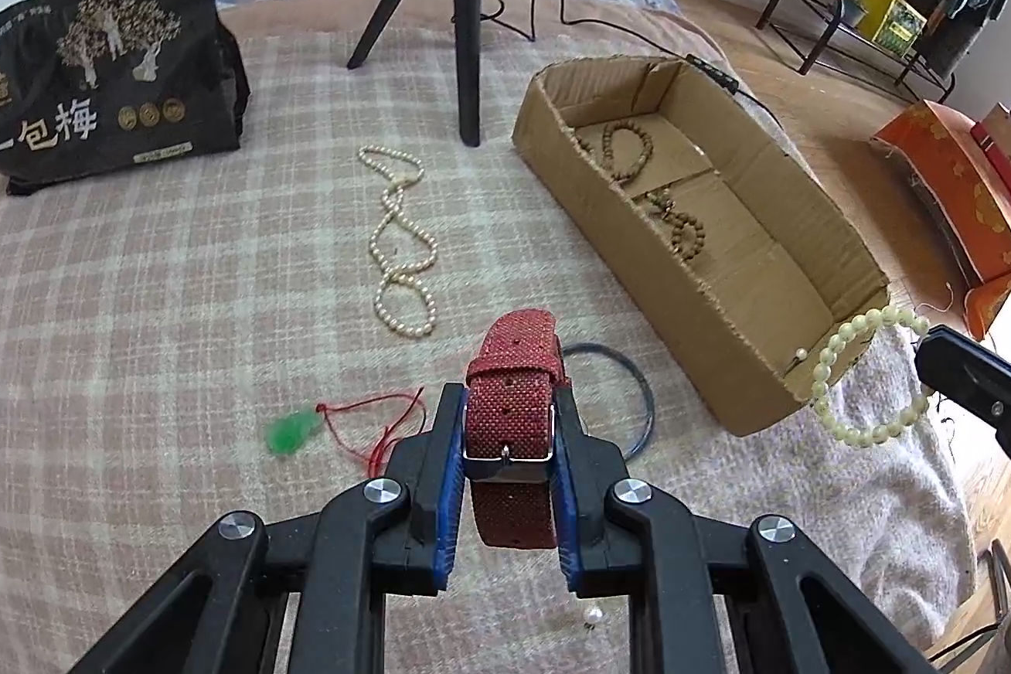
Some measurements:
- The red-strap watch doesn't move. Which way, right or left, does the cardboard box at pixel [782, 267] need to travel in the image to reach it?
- Left
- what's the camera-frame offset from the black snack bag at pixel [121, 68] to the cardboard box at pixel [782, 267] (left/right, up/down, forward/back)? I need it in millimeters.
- 455 mm to the right, 125 mm down, 114 mm forward
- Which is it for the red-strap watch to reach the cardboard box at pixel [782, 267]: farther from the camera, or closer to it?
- Farther
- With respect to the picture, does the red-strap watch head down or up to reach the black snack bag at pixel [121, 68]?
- Up
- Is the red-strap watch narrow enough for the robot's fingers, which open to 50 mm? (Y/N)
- Y
